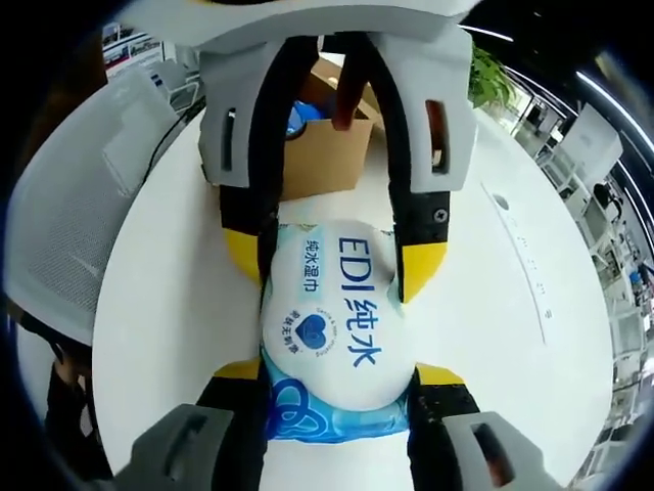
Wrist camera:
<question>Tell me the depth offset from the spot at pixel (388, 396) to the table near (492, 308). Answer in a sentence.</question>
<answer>Relative to the spot at pixel (388, 396), the table near (492, 308) is further back by 108 millimetres.</answer>
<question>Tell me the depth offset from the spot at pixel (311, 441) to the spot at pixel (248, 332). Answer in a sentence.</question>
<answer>Relative to the spot at pixel (311, 441), the spot at pixel (248, 332) is further back by 66 millimetres.</answer>
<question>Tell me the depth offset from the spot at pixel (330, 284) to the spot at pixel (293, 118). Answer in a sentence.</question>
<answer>Relative to the spot at pixel (330, 284), the spot at pixel (293, 118) is further back by 100 millimetres.</answer>
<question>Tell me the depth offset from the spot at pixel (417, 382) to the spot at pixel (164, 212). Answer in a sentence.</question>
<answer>Relative to the spot at pixel (417, 382), the spot at pixel (164, 212) is further back by 112 millimetres.</answer>
